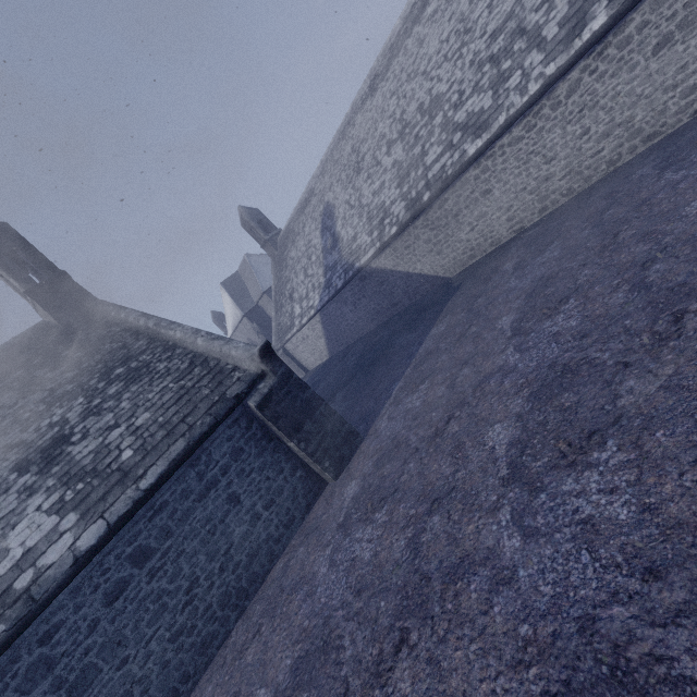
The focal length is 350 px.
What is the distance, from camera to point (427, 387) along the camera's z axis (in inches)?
309

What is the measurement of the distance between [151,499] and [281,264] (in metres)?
22.9

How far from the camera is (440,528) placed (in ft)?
14.2

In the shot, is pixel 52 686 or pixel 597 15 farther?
pixel 597 15

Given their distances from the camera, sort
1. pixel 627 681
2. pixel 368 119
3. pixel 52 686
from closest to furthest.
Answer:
pixel 627 681 → pixel 52 686 → pixel 368 119

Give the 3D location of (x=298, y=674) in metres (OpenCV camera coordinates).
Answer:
(-0.61, 4.03, 4.30)

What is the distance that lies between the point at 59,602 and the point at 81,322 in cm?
834

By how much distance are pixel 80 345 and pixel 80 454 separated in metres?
4.35

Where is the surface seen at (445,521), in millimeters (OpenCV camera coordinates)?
(1220, 2161, 4363)

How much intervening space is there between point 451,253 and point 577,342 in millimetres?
9204

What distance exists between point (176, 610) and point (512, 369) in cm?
707

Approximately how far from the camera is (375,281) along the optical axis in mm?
16688

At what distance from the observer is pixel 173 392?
26.0 feet

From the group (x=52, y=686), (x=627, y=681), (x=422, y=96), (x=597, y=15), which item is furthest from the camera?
(x=422, y=96)

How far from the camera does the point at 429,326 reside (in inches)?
445

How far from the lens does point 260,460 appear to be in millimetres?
7449

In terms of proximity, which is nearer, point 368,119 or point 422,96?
point 422,96

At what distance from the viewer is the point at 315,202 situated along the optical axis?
22.0 meters

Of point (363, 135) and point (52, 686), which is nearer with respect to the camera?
point (52, 686)

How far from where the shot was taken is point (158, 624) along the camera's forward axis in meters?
5.87

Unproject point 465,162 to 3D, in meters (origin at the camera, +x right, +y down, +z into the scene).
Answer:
(3.66, -5.80, 10.88)

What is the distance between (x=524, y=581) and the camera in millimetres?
3107

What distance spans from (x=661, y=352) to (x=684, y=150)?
609cm
